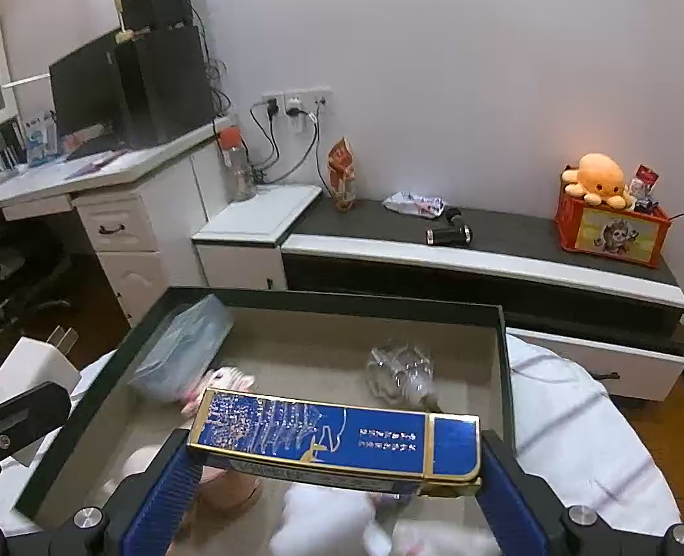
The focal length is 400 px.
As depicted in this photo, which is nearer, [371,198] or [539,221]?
[539,221]

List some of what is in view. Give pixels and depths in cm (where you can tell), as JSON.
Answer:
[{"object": "low cabinet", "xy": [471, 253], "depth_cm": 103.6}, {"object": "clear bag", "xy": [402, 369]}, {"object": "charger", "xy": [28, 369], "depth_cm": 12.5}]

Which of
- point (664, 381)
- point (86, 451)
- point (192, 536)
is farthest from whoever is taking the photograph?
point (664, 381)

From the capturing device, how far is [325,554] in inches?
6.02

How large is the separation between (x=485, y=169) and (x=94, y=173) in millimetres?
1185

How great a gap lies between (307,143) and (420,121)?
38.9 cm

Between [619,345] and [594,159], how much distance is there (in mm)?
511

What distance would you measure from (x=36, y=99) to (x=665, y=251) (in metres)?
2.93

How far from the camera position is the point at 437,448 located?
0.10 m

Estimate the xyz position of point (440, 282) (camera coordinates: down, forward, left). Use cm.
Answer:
(0.9, 104.8, -26.1)

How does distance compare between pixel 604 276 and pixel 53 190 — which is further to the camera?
pixel 53 190

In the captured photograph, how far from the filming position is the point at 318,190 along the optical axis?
139.7cm

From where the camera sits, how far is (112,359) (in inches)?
10.46

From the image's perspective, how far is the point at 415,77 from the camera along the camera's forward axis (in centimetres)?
111.3

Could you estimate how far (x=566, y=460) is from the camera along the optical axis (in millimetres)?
216

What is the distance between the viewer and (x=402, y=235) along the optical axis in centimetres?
114.1

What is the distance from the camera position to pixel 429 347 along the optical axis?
0.980 ft

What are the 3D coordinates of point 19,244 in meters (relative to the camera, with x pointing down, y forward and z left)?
(-0.209, 1.402, 1.459)
